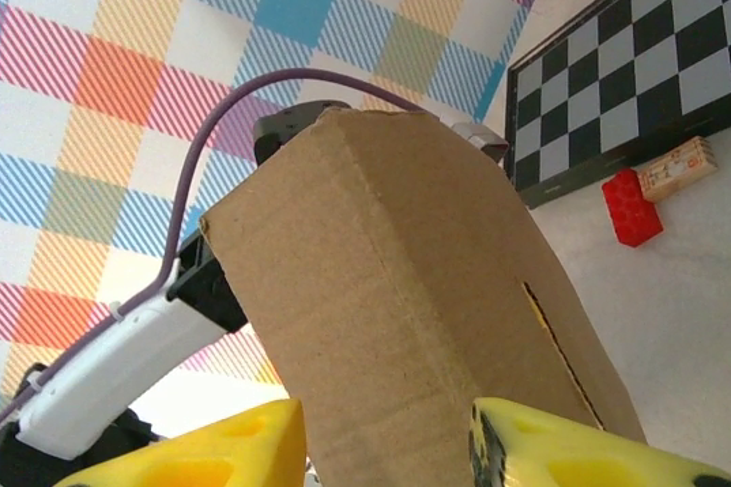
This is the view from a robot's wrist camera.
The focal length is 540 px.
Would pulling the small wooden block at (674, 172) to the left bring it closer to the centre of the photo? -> yes
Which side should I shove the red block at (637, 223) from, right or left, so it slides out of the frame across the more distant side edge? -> right
